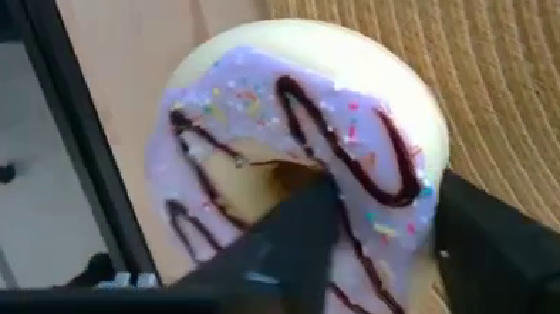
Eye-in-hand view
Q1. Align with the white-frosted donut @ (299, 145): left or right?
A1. Left.

